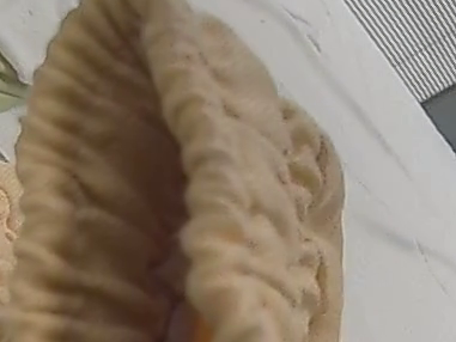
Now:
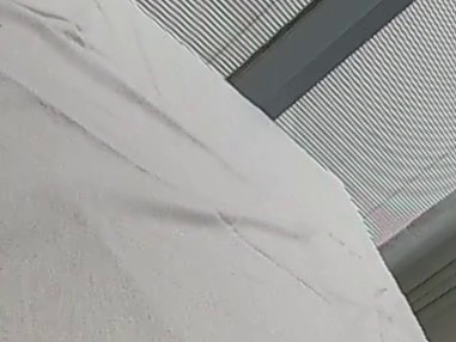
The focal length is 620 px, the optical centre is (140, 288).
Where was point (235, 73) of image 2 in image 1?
[427, 101]
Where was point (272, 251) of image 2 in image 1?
[448, 287]
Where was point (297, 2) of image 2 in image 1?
out of view
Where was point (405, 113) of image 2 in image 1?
out of view
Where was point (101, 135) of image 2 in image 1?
[334, 145]
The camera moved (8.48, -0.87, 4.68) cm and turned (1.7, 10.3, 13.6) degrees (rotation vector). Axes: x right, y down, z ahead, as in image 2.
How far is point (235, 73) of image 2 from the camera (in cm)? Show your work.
Same point in image 1: (427, 101)
Lens distortion: too large to triangulate
Depth by eye ~ 146.9 cm
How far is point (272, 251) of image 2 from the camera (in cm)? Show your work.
Same point in image 1: (448, 287)
Lens distortion: too large to triangulate
Depth by eye ~ 76.8 cm
